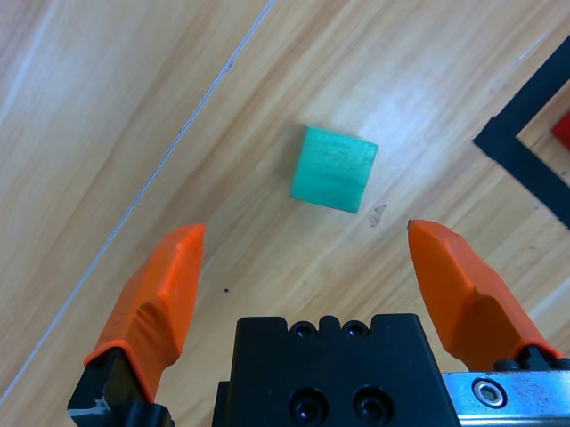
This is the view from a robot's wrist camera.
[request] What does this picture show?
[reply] It shows an orange-fingered gripper above a wooden surface with a green cube on it, and part of a red object by a black border at the right edge.
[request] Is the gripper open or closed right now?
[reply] It's open.
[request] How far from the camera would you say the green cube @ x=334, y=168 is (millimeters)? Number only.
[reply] 194
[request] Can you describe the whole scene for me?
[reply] A gripper with two orange fingers and a black body reaches in from the bottom, over a light wooden surface. A green cube sits on the wood just beyond the fingers. A thin pale line runs diagonally across the left side, and at the right edge black strips form a corner around a partly visible red object.
